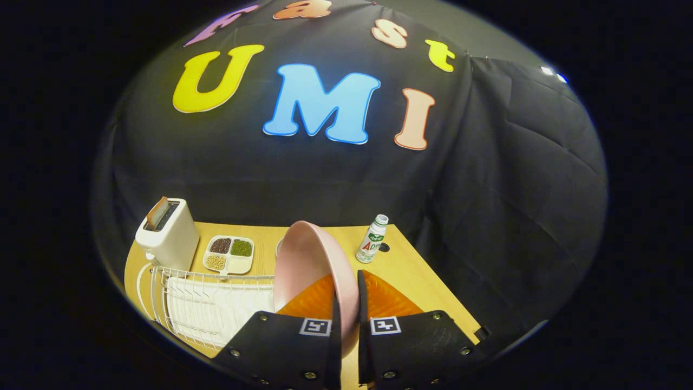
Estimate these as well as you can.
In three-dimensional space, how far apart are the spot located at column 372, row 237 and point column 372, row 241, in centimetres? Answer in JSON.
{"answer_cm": 1.8}
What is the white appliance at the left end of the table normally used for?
Toasting bread
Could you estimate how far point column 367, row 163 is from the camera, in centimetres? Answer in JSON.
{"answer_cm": 65.1}
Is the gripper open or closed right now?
The gripper is closed on the edge of a pink bowl.
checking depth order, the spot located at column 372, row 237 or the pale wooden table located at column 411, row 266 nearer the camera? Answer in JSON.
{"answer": "spot located at column 372, row 237"}
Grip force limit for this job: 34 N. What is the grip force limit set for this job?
34 N
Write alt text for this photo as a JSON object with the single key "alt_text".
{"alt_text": "Fisheye view of a gripper holding a pink bowl over a wooden table, with colorful letters on a black curtain behind."}
